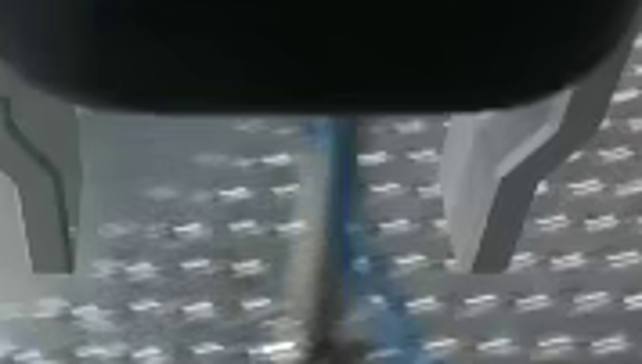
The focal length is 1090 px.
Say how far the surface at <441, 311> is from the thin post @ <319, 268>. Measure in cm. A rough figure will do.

Straight line: 5 centimeters.

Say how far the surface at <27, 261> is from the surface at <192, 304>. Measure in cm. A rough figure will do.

Straight line: 5 centimeters.

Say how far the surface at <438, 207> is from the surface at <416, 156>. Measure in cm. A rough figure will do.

Straight line: 2 centimeters.

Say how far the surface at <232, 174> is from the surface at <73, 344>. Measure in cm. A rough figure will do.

Straight line: 7 centimeters.

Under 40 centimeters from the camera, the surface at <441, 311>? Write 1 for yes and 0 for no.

1

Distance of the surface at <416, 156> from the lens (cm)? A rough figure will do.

Close to 33 centimeters.

